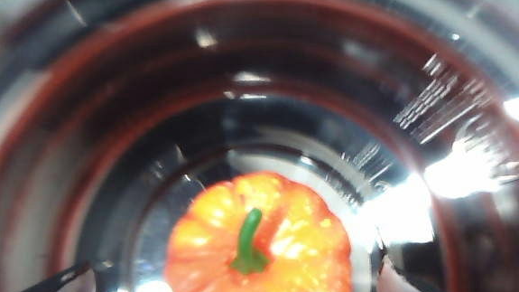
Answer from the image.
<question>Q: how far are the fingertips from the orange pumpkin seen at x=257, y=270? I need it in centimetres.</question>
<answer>~1.2 centimetres</answer>
